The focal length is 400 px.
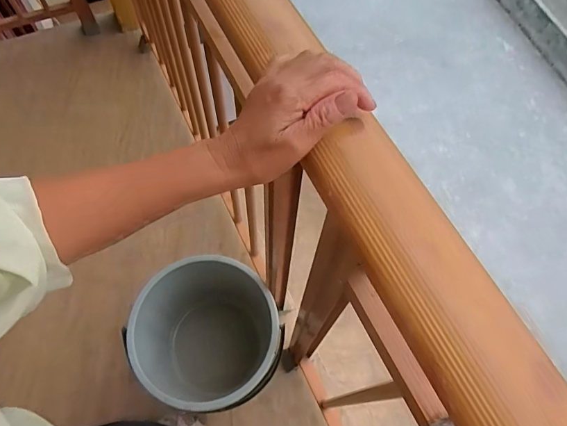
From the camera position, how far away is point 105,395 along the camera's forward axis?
1.101 meters

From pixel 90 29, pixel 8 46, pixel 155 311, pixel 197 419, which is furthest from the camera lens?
pixel 8 46

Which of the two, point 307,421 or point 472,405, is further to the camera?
point 307,421

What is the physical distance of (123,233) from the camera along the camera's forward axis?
0.331 metres

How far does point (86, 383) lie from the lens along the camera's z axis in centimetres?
110.8

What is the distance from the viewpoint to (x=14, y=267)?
0.268 m

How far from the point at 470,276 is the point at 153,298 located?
791 mm

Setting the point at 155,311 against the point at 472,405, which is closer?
the point at 472,405

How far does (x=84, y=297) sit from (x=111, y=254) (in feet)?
0.491

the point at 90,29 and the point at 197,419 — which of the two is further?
the point at 90,29

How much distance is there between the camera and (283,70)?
0.319m

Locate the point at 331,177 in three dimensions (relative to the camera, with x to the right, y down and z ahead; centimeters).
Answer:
(3.7, -2.7, 31.1)

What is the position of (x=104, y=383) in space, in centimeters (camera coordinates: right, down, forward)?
(-50.4, 47.9, 111.7)

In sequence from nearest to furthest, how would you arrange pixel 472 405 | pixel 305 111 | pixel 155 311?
pixel 472 405 → pixel 305 111 → pixel 155 311

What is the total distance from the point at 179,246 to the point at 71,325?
383 millimetres

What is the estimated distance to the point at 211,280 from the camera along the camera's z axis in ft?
3.316

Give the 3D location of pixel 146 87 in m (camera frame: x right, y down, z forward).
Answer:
(-0.554, -0.506, 1.621)

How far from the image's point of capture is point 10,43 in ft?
5.777

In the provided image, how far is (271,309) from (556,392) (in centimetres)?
73.1

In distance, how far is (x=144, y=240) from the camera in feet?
3.989

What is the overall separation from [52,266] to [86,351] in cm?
99.9

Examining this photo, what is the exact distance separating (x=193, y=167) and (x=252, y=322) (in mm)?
906

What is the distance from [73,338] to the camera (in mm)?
1151
